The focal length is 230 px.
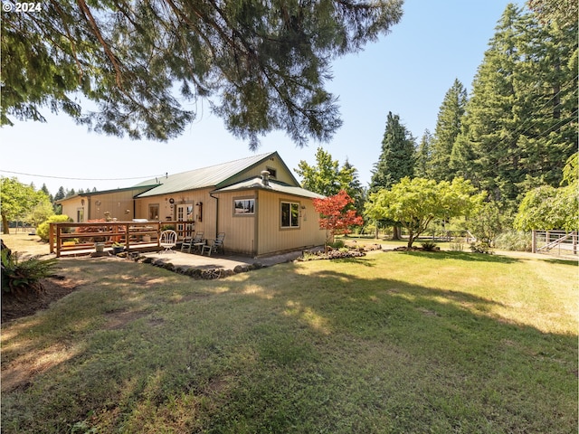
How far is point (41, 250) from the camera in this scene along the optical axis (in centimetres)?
973

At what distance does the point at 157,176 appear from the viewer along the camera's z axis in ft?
65.0

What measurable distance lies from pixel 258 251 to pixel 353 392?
7279 mm

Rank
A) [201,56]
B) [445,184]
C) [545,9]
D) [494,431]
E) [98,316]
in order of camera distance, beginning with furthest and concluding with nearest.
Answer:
[445,184]
[545,9]
[201,56]
[98,316]
[494,431]

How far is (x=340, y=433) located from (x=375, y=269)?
596 centimetres

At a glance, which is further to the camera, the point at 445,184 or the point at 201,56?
the point at 445,184

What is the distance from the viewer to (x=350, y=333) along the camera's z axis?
316cm

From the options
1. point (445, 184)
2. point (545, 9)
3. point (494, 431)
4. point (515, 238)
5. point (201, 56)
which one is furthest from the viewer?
point (515, 238)

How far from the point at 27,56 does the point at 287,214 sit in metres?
8.59

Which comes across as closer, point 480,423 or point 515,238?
point 480,423

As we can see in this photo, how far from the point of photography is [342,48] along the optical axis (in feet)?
13.8

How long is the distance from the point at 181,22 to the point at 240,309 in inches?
203

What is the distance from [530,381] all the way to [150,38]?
25.0 ft

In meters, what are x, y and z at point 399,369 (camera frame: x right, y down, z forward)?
(1.15, 1.59, 2.39)

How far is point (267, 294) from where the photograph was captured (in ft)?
15.5

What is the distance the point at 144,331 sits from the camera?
3.12 meters

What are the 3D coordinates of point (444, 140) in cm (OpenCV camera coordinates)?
(1875, -924, 2767)

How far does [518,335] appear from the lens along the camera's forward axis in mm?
3207

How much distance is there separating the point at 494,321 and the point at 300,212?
342 inches

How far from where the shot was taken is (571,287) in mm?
5473

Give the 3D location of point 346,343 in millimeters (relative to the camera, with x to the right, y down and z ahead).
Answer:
(714, 1593, 2891)

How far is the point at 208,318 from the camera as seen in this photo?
351 cm
